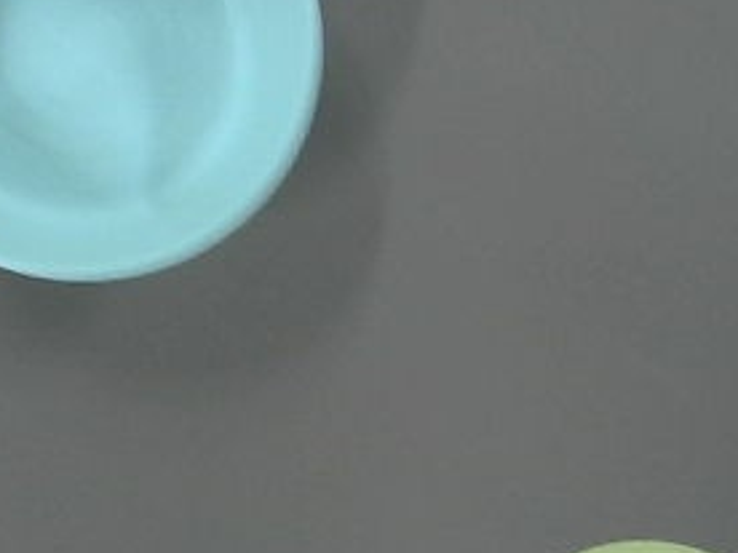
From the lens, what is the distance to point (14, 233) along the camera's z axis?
328mm

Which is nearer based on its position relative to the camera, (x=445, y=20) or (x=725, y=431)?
(x=445, y=20)

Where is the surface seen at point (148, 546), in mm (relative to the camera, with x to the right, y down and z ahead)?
(-60, 74, 346)

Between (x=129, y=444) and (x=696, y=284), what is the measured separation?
0.17 m

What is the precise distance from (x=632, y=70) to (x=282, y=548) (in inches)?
6.84

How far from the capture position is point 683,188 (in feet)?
1.23

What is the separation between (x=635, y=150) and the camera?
0.37m

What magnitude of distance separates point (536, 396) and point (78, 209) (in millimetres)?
142

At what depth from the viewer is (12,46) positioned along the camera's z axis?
0.33 metres

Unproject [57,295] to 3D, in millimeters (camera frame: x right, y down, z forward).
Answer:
(-83, 5, 333)

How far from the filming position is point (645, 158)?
372mm

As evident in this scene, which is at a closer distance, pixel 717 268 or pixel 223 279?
pixel 223 279

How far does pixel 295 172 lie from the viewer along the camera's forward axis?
0.35 meters

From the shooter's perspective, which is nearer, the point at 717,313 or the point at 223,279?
the point at 223,279

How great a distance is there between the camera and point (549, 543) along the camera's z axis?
14.94 inches

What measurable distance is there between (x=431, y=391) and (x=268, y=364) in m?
0.05

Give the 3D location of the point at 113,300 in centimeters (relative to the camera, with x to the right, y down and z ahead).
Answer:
(-6.9, 0.6, 33.7)

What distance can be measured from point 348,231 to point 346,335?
30 mm

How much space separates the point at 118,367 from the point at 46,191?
0.168 ft

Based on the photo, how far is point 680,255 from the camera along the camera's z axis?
37.7cm

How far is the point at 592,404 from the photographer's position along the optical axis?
374 millimetres
